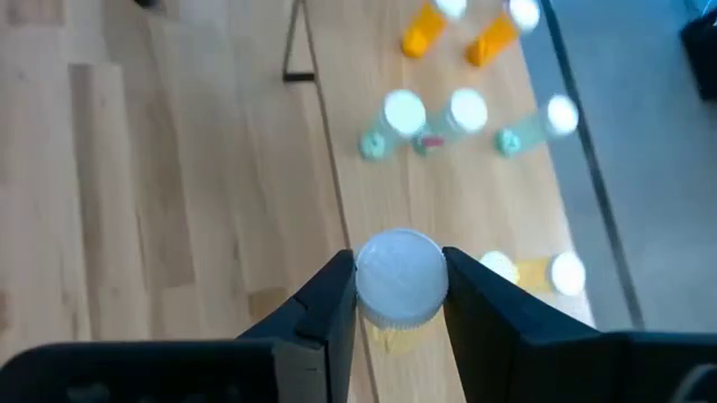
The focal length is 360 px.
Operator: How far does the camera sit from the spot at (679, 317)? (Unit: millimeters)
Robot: The depth of the spot at (679, 317) is 1698 millimeters.
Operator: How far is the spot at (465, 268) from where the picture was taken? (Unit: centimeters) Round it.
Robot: The spot at (465, 268) sits 9 centimeters from the camera.
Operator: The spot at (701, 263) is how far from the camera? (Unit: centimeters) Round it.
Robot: Looking through the camera, the spot at (701, 263) is about 181 centimeters away.
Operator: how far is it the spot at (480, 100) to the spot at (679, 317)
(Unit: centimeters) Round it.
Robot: Taking depth into account, the spot at (480, 100) and the spot at (679, 317) are 212 centimeters apart.
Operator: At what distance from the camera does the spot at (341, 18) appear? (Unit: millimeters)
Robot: From where the picture was taken, the spot at (341, 18) is about 282 millimeters away.
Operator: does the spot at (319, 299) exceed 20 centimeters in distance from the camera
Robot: nope
